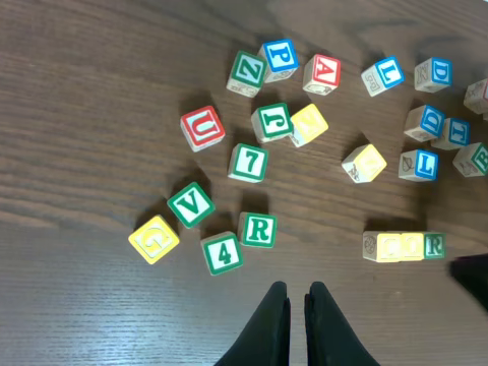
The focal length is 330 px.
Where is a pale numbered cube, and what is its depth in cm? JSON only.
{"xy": [383, 75], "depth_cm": 36.3}
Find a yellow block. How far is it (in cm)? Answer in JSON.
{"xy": [153, 239], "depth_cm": 27.5}
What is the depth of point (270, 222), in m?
0.31
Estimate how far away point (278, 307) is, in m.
0.08
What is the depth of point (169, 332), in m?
0.30
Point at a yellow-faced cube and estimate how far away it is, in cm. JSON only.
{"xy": [310, 126], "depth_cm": 33.0}
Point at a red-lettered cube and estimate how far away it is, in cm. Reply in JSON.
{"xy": [202, 127], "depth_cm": 29.5}
